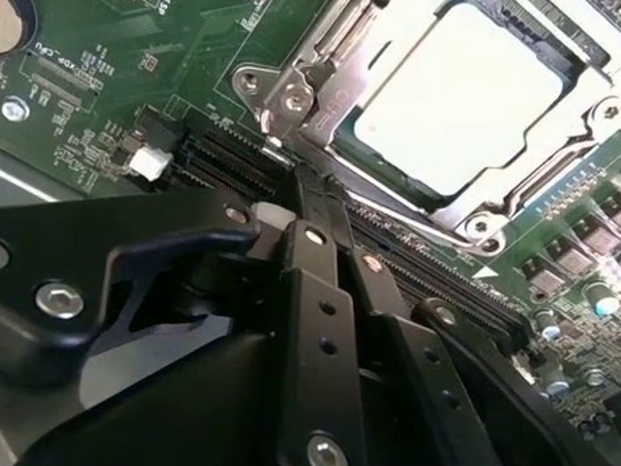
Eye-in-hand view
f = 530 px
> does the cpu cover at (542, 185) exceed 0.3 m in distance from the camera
No
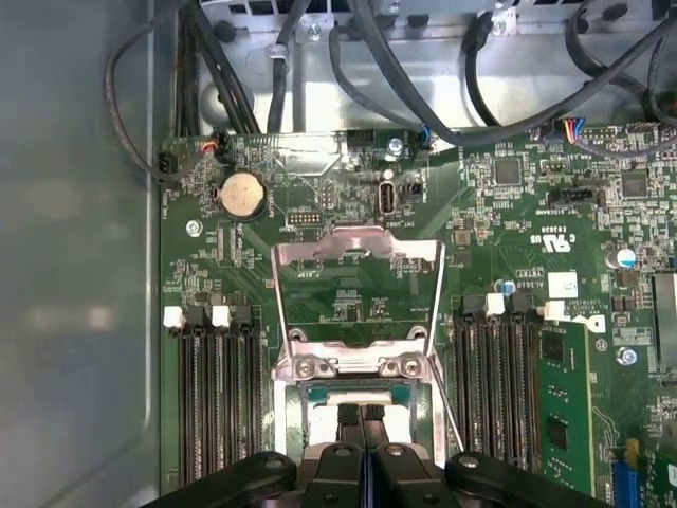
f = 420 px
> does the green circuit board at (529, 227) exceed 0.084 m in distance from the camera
Yes
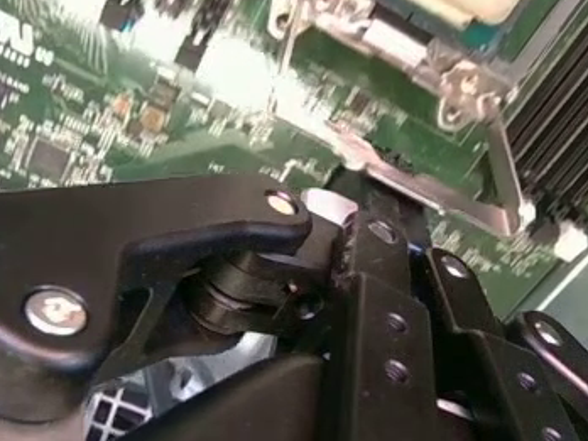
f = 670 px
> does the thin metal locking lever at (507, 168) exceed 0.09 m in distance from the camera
Yes
